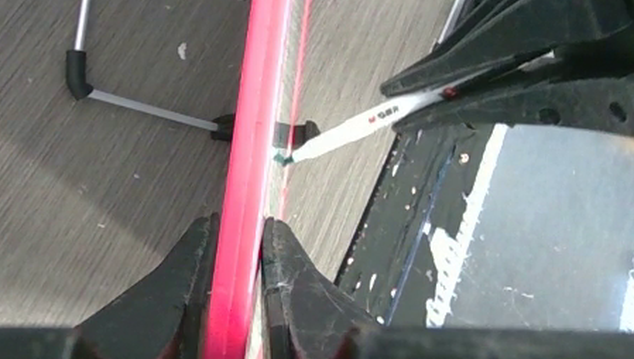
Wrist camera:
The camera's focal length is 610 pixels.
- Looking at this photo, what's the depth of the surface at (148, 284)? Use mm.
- About 98 mm.
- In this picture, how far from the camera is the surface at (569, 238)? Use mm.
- About 716 mm.
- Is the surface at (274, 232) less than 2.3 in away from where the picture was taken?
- No.
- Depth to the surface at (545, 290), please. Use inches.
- About 26.4 in.
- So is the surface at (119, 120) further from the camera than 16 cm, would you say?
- Yes.
